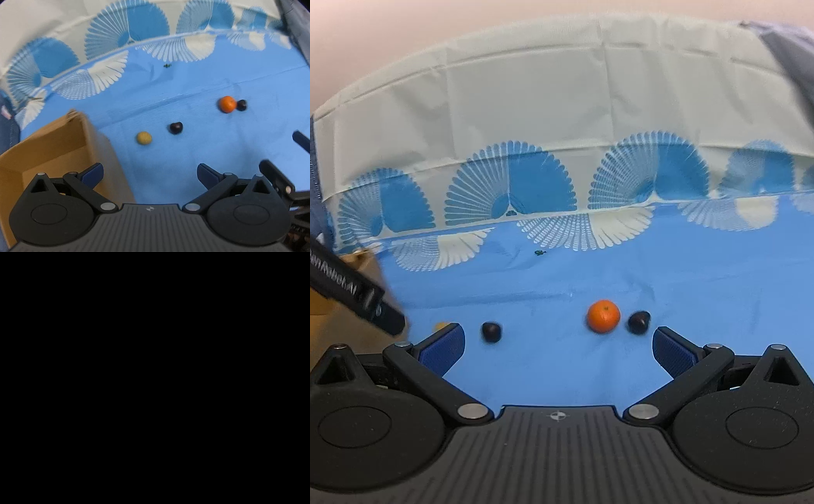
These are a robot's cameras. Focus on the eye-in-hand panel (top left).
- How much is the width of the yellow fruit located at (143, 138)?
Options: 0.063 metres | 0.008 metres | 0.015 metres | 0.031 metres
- 0.031 metres
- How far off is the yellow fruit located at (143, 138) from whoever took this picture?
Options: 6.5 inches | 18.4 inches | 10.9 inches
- 10.9 inches
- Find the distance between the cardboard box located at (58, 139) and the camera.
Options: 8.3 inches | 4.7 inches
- 8.3 inches
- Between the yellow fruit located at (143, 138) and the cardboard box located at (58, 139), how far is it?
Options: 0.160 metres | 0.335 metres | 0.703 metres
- 0.160 metres
